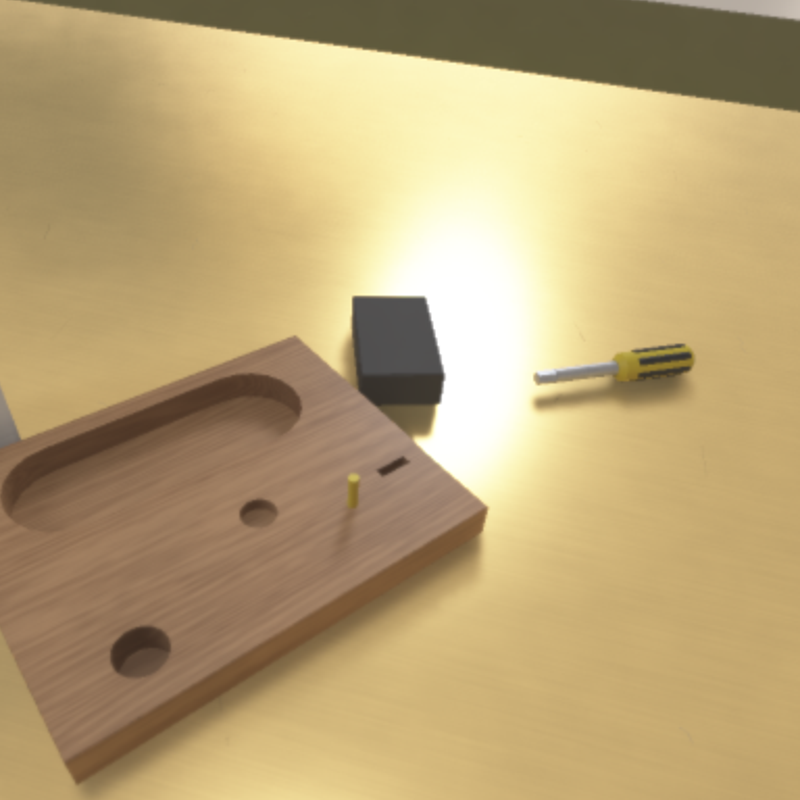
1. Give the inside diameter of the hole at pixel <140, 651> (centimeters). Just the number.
2
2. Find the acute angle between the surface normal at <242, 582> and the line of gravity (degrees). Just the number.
0
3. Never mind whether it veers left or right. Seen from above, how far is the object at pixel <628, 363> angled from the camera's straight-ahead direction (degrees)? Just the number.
70
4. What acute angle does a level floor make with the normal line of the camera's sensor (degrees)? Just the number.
40
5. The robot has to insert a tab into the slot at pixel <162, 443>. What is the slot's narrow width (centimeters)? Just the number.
5
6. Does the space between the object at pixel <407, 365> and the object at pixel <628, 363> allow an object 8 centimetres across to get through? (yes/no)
no
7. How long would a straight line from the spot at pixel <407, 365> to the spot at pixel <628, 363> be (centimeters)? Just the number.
12
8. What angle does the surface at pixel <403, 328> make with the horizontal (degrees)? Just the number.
0
